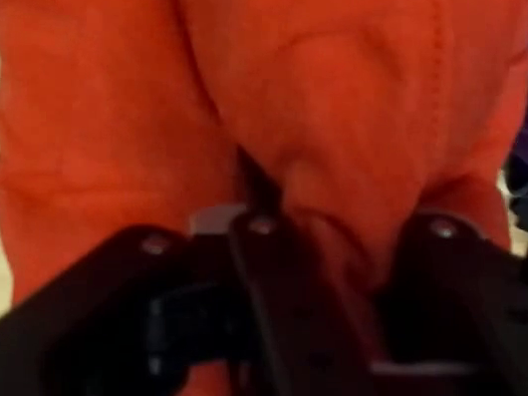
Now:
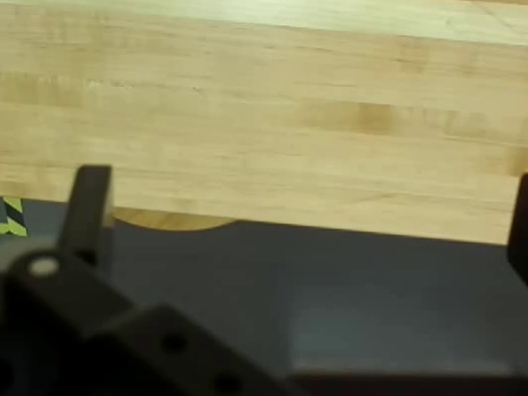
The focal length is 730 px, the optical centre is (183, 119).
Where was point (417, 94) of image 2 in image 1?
hidden
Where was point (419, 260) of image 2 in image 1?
out of view
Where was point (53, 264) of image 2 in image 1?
on the gripper
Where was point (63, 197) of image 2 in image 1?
out of view
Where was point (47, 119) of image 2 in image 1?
out of view
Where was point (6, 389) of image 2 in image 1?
on the gripper
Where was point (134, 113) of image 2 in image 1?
out of view
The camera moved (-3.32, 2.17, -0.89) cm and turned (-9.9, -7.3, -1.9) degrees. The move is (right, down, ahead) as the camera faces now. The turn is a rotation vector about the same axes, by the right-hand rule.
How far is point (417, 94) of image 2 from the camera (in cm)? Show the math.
Same point in image 1: hidden, so can't triangulate
Depth ≈ 44.8 cm
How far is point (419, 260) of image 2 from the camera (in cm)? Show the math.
Same point in image 1: out of view, so can't triangulate
Depth ≈ 191.9 cm
